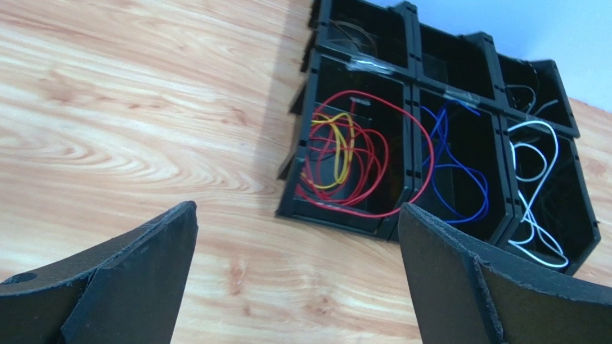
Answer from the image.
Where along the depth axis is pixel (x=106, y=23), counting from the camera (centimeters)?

41

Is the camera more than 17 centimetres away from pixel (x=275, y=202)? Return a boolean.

true

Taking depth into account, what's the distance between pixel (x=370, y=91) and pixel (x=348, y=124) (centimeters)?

5

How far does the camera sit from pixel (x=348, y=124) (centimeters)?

46

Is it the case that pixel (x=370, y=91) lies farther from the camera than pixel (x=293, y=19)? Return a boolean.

false

